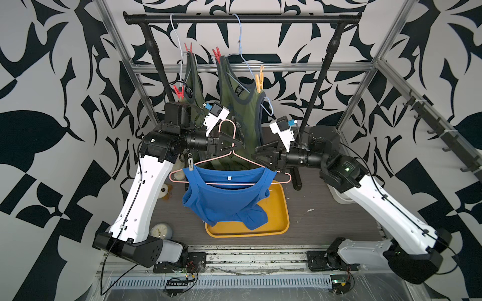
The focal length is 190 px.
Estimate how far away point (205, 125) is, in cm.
52.7
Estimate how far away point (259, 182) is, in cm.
62.0
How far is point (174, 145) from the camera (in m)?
0.443
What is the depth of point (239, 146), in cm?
56.6
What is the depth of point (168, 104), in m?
0.468
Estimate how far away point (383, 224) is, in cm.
43.9
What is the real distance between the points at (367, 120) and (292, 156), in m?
0.745
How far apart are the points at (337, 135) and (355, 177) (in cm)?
10.8
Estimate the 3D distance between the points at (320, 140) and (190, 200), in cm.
49.5
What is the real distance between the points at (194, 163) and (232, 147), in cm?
13.2
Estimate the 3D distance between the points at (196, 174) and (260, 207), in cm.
42.4
